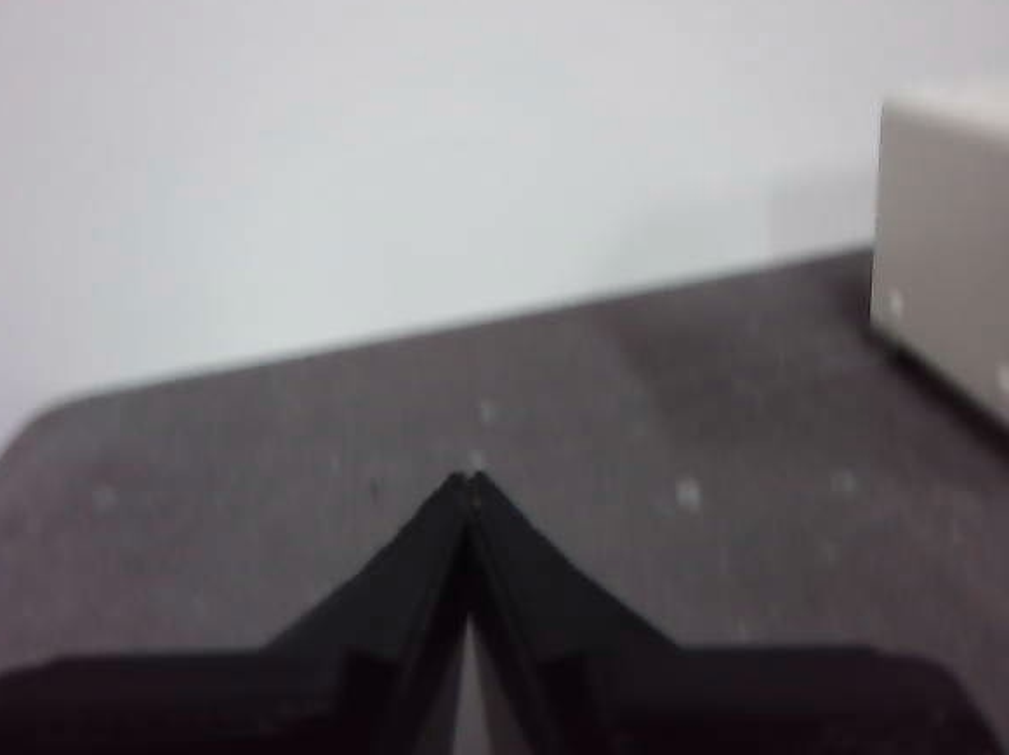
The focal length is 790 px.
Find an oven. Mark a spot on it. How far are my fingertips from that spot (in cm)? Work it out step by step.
Where the fingertips would meet: pixel (472, 529), depth ≈ 12.3 cm
Oven: pixel (947, 254), depth ≈ 48.5 cm
Forward = object depth − fingertip depth = 48.5 − 12.3 = 36.2 cm
Right of the fingertips ≈ 29.3 cm
Down from the fingertips ≈ -8.2 cm
Straight-line distance = √(forward² + right² + down²) = √(36.2² + 29.3² + (-8.2)²) = 47.3 cm
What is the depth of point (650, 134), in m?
0.745
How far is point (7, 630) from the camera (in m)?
0.494
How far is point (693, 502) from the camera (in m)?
0.489
